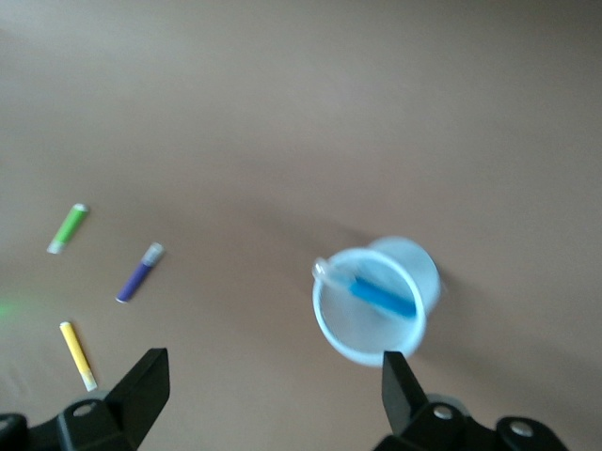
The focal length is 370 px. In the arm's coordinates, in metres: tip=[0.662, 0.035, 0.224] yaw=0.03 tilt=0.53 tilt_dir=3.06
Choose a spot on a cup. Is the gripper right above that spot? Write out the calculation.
Cup: pixel (360, 329)
Going straight down, the gripper lands at: (397, 278)
Offset right in the picture ≈ -0.025 m
Offset up in the picture ≈ -0.043 m
Picture right, in the arm's axes = (cos(yaw), sin(yaw)) = (cos(0.03), sin(0.03)) = (1.000, 0.030)
Picture up, in the arm's axes = (-sin(yaw), cos(yaw)) = (-0.030, 1.000)
Move = offset right · picture right + offset up · picture up = -0.025 · (1.000, 0.030) + (-0.043) · (-0.030, 1.000) = (-0.024, -0.044) m
Target = tip + move = (0.662, 0.035) + (-0.024, -0.044) = (0.638, -0.009) m
Length of the move = √((-0.024)² + (-0.044)²) = 0.050 m
Lined up (within 0.02 m)? 0.050 ≥ 0.02, so no
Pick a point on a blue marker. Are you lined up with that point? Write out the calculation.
Blue marker: pixel (333, 276)
Going straight down, the gripper lands at: (397, 278)
Offset right in the picture ≈ -0.033 m
Offset up in the picture ≈ 0.012 m
Picture right, in the arm's axes = (cos(yaw), sin(yaw)) = (cos(0.03), sin(0.03)) = (1.000, 0.030)
Picture up, in the arm's axes = (-sin(yaw), cos(yaw)) = (-0.030, 1.000)
Move = offset right · picture right + offset up · picture up = -0.033 · (1.000, 0.030) + 0.012 · (-0.030, 1.000) = (-0.033, 0.011) m
Target = tip + move = (0.662, 0.035) + (-0.033, 0.011) = (0.629, 0.046) m
Length of the move = √((-0.033)² + 0.011²) = 0.035 m
Lined up (within 0.02 m)? 0.035 ≥ 0.02, so no
